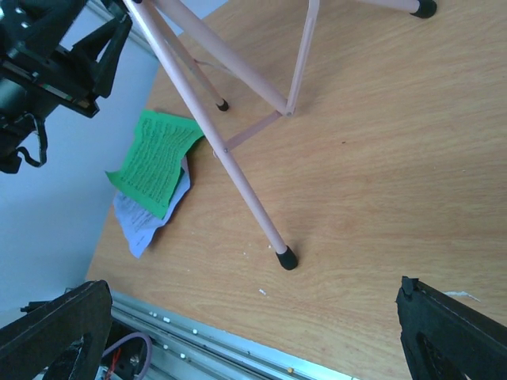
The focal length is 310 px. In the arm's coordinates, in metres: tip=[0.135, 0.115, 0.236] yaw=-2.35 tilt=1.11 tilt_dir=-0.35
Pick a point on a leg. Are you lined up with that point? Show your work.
Leg: pixel (236, 177)
Where the gripper would land if lowered vertically: (438, 335)
Gap right in the image ≈ -0.121 m
Gap up in the image ≈ 0.142 m
Image right, in the arm's axes = (cos(yaw), sin(yaw)) = (cos(-2.35), sin(-2.35)) = (-0.703, -0.711)
Image up, in the arm's axes = (-sin(yaw), cos(yaw)) = (0.711, -0.703)
Move = gap right × image right + gap up × image up = -0.121 × (-0.703, -0.711) + 0.142 × (0.711, -0.703) = (0.186, -0.014) m
New position = tip + move = (0.135, 0.115) + (0.186, -0.014) = (0.321, 0.101) m
Distance to move = √(0.186² + (-0.014)²) = 0.187 m
Lined up (within 0.02 m)? 0.187 ≥ 0.02, so no
